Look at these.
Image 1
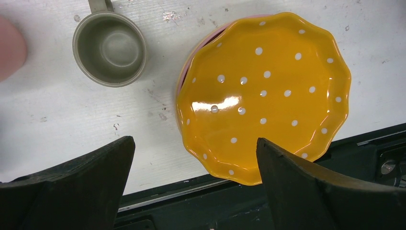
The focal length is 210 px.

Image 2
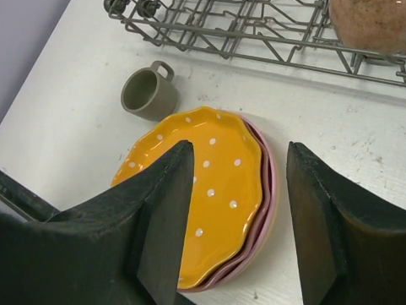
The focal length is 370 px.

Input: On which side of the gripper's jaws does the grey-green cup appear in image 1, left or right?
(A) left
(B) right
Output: (A) left
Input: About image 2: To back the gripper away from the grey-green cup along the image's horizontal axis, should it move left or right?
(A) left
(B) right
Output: (B) right
